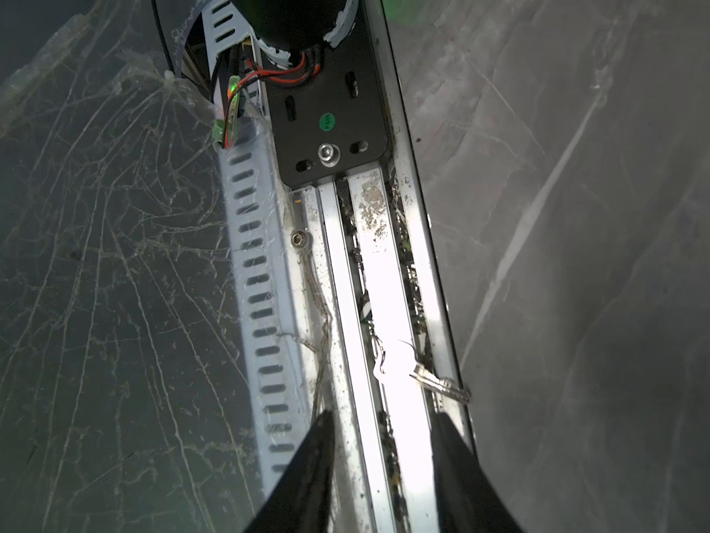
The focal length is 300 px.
The key at x=440, y=383 lies at roughly 6.3 inches from the camera.
As far as I can tell, the point at x=281, y=39 is 6.4 inches from the camera.
The distance from the camera to the point at x=69, y=92 is 10.1 inches.
Weighing the point at x=455, y=264 against the point at x=108, y=506 for camera distance, the nearer is the point at x=455, y=264.
The camera's distance to the point at x=488, y=106 comes out to 6.1 inches.
Comparing how far the point at x=452, y=219 and the point at x=38, y=410 are from the camera, the nearer is the point at x=452, y=219.
